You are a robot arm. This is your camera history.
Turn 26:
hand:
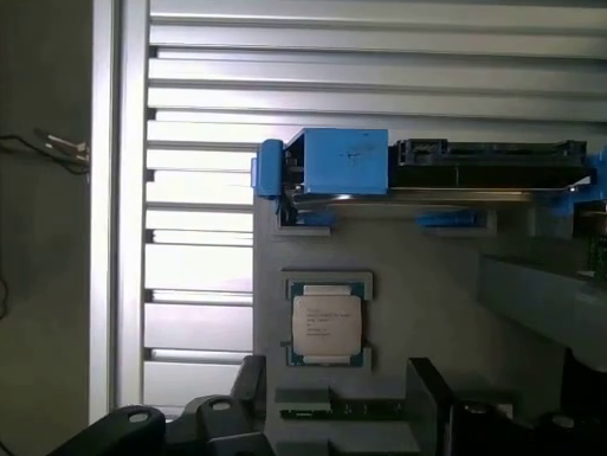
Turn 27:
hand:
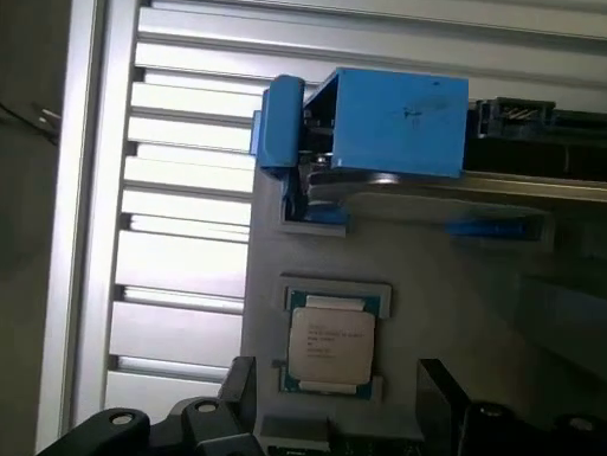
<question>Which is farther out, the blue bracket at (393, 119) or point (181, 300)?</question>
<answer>point (181, 300)</answer>
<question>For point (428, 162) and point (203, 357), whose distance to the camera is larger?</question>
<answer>point (203, 357)</answer>
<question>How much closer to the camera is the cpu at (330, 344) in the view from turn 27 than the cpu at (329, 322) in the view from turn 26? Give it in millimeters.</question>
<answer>52</answer>
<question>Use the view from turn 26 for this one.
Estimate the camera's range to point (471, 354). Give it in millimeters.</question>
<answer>298</answer>
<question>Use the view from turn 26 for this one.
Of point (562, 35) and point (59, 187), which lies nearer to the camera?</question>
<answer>point (562, 35)</answer>
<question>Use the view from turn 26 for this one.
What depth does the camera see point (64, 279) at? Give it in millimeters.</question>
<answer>1131</answer>
